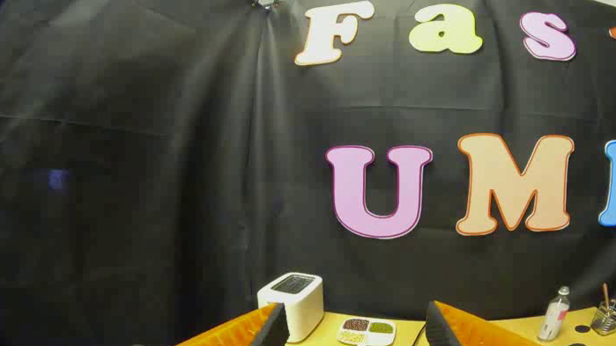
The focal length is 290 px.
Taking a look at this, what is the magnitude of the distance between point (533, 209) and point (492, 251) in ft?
0.630

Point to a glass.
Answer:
(610, 316)

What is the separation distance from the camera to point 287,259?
0.971 metres

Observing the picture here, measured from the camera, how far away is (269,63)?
1084mm

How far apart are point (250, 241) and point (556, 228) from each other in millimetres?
1060

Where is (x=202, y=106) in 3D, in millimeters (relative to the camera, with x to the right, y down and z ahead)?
(-362, -252, 881)

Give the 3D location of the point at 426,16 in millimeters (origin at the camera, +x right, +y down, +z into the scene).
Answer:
(395, -652, 802)

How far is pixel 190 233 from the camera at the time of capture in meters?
0.832

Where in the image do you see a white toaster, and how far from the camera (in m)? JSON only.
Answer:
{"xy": [292, 303], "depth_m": 0.610}

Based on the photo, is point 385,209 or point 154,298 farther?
point 385,209

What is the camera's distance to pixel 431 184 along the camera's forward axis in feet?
2.517

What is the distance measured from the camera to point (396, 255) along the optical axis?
0.799m

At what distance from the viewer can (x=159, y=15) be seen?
0.644 meters

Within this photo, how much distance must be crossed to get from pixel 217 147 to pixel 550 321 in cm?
121.6

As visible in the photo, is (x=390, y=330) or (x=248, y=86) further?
(x=248, y=86)

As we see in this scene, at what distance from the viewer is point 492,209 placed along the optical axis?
678mm

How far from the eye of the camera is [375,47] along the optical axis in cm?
88.5

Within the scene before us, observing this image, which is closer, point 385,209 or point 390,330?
point 390,330

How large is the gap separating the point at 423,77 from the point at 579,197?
667mm
